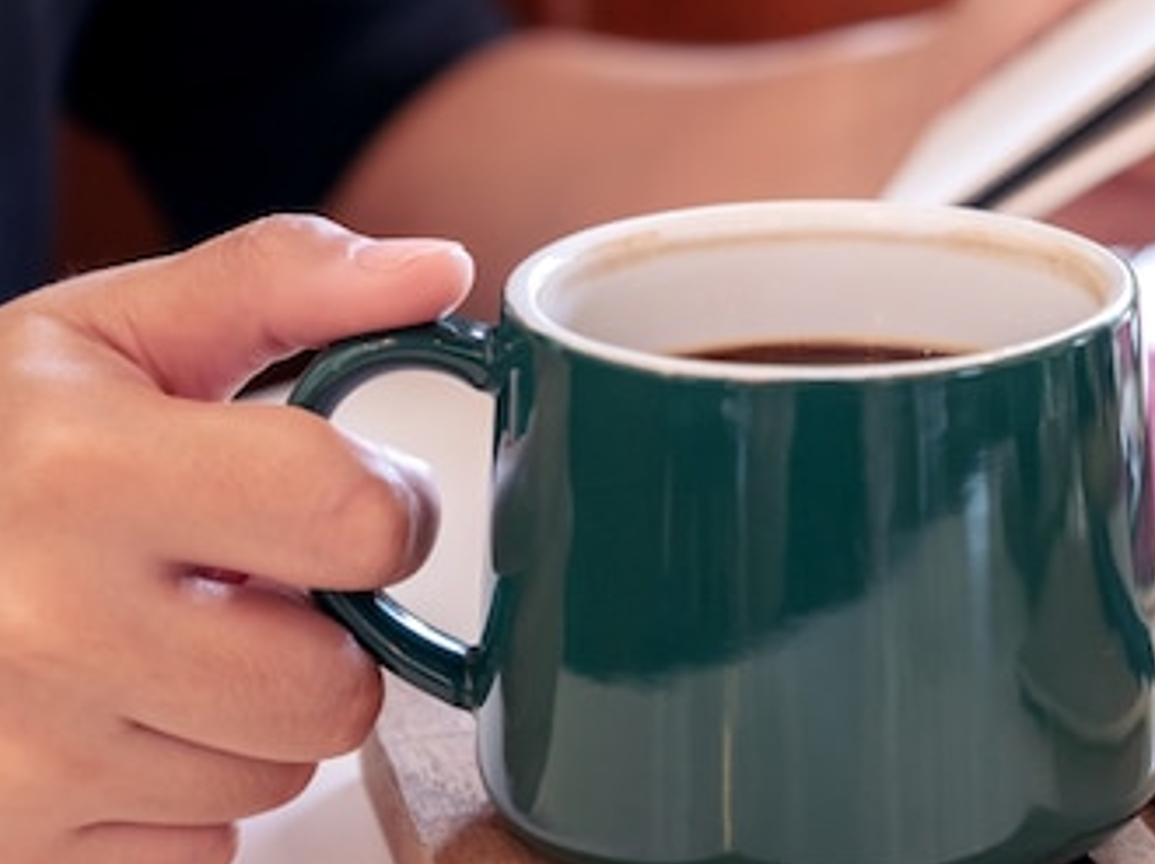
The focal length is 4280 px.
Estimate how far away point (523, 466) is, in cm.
58.4
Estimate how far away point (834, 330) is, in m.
0.623
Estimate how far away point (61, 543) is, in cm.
58.8
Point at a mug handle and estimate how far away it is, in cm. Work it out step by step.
Position in the image: (376, 606)
Edge pixels: (393, 330), (418, 687)
Size in the image = √((418 - 393)² + (687 - 330)²) = 358 px
True size ≈ 5.0 cm
Distance from the camera = focal length × true size / size in the image = 4280 × 5.0 / 358 = 59.8 cm
